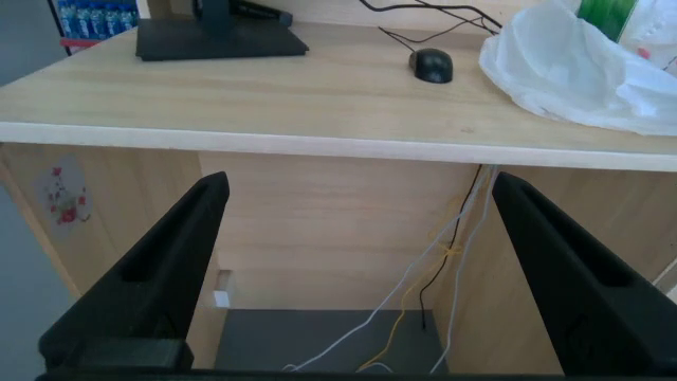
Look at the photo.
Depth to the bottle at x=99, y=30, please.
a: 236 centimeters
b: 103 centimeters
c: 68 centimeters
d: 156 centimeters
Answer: d
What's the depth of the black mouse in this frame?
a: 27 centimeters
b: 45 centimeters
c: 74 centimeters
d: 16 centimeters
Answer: b
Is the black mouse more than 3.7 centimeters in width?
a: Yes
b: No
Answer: a
